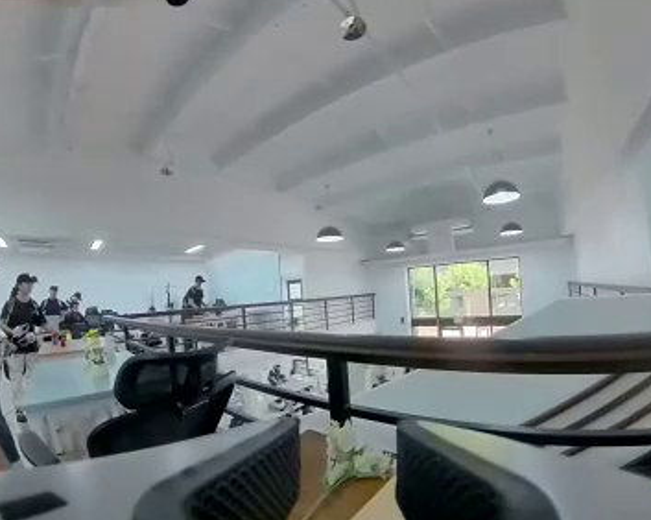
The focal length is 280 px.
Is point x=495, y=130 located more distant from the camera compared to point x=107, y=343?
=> Yes
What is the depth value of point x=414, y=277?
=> Close to 20.3 feet.
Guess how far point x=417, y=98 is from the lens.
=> About 10.9 feet from the camera.
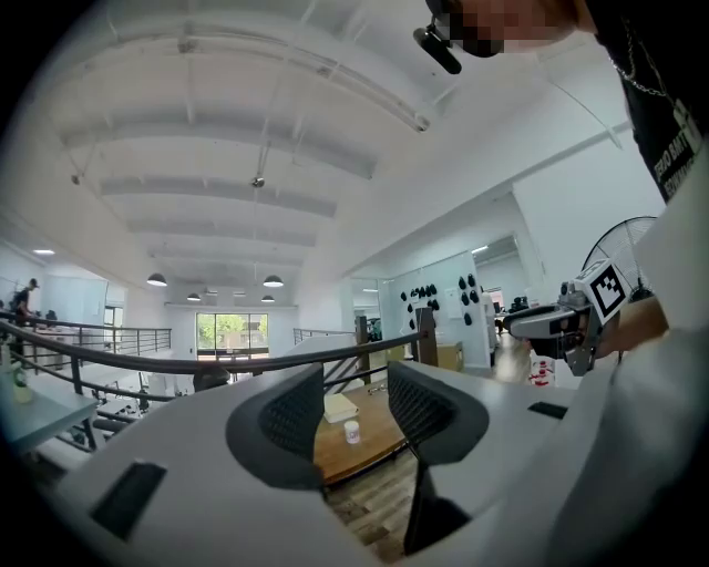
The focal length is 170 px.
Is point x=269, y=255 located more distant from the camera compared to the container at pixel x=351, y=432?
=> Yes
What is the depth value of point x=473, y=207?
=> Close to 4.7 feet.
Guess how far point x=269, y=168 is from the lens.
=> About 7.7 feet from the camera.
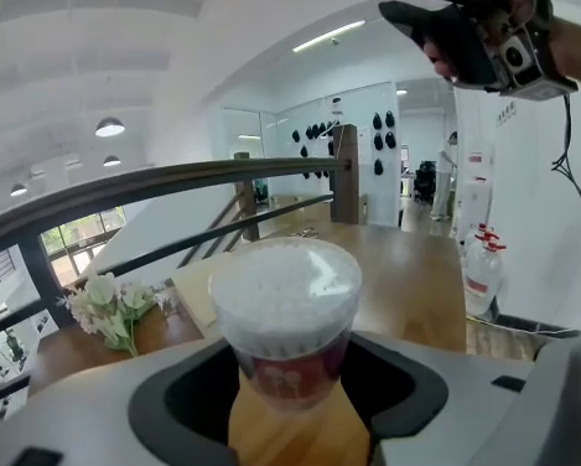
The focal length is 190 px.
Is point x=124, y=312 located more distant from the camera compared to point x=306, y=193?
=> No
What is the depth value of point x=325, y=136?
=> Close to 11.0 feet.
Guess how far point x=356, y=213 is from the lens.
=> About 5.0 feet from the camera.
